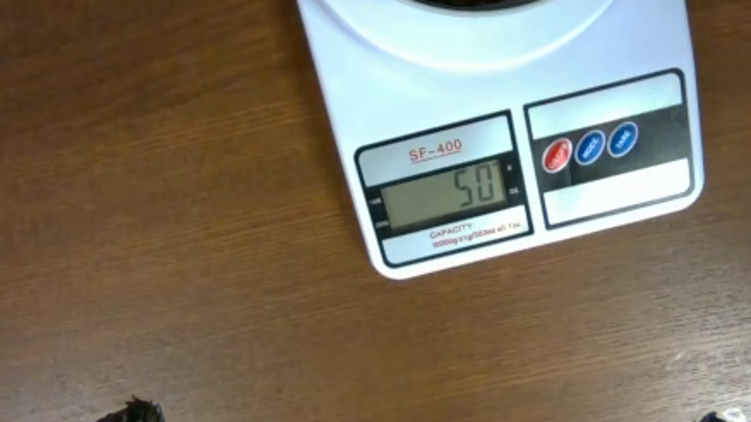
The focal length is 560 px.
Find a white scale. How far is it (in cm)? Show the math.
Position in the image: (515, 115)
Opposite edges: (330, 111), (686, 23)
Apparent span = √((686 − 330)² + (111 − 23)²) = 367 px
Real span ≈ 15.1 cm
Distance from the camera = focal length × real span ÷ apparent span = 560 × 15.1 ÷ 367 = 23.0 cm
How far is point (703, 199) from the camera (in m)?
0.264
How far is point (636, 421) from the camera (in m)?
0.285
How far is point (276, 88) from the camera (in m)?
0.251
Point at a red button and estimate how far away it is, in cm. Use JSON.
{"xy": [558, 153], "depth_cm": 23.9}
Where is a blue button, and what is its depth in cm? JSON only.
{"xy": [626, 134], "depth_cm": 23.8}
